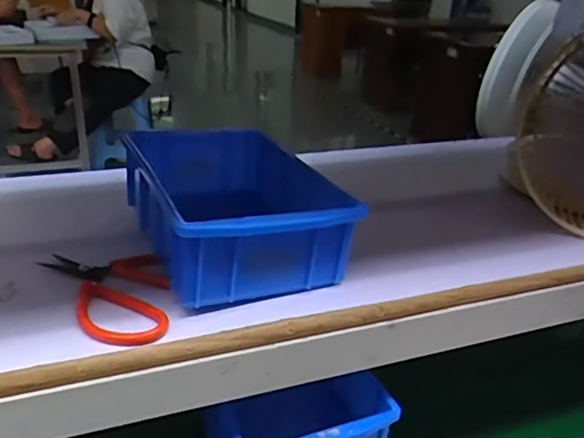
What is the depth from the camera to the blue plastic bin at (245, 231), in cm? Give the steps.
Opposite edges: (128, 203), (365, 205)
Real span across the view: about 18.8 cm
Apparent span = sqrt((365 - 128)^2 + (205 - 203)^2) = 237 px
Focal length: about 550 px
Depth = focal length * real span / apparent span = 550 * 18.8 / 237 = 43.6 cm
